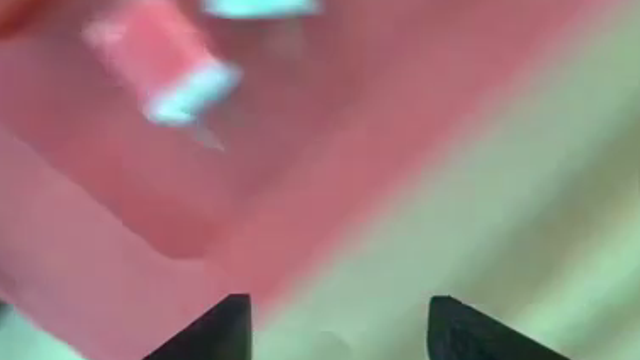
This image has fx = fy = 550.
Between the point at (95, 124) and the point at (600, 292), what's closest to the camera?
the point at (95, 124)
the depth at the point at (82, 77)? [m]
around 0.194 metres
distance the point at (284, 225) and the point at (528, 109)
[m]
around 0.101 metres
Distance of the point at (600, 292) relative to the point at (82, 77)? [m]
around 0.225 metres
